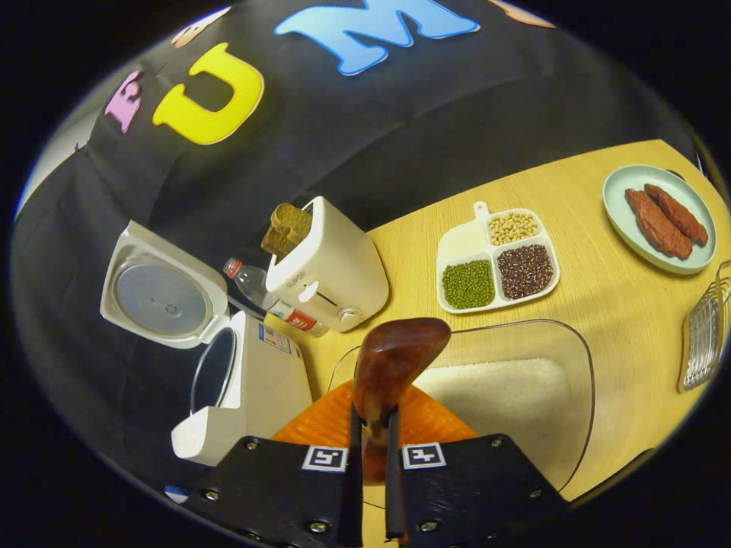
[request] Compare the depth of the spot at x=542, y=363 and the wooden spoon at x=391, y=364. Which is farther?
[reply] spot at x=542, y=363
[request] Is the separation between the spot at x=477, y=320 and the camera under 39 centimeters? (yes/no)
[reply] yes
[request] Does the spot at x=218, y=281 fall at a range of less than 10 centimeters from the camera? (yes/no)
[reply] no
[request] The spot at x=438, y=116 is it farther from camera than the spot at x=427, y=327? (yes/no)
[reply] yes
